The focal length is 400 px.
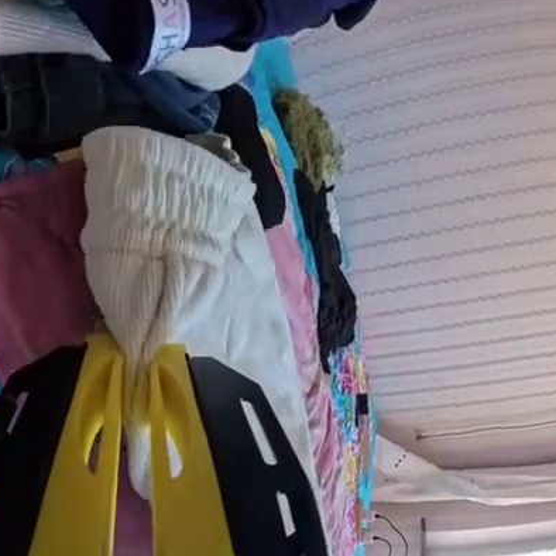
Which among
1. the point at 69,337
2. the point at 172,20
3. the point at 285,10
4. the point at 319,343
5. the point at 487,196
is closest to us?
the point at 172,20

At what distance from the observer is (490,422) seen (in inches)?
93.07

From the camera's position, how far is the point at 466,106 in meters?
1.852

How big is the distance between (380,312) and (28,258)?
7.385 feet

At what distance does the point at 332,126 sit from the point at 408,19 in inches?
34.80

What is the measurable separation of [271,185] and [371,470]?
1.893 meters

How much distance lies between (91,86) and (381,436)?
2.692 meters

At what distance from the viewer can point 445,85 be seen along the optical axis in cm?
184.0

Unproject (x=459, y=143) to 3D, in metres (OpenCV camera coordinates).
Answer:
(0.938, -0.672, 1.921)

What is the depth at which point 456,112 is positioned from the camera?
1.873 metres

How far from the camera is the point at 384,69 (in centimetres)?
188.1

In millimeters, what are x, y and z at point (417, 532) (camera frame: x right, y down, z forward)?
(1003, 1539, 2213)

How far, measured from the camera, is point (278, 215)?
73.2 cm

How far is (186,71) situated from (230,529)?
0.335 m

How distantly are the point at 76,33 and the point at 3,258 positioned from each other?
0.142 meters

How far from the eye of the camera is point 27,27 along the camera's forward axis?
0.145 meters

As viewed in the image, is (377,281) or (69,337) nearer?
(69,337)

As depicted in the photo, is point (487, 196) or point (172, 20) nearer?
point (172, 20)

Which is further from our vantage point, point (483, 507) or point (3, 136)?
point (483, 507)

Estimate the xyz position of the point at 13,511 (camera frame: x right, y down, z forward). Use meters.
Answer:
(-0.045, 0.042, 0.051)

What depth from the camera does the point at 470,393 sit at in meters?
2.344

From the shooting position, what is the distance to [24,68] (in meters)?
0.187

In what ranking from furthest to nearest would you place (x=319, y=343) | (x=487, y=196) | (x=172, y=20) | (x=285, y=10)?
(x=487, y=196), (x=319, y=343), (x=285, y=10), (x=172, y=20)
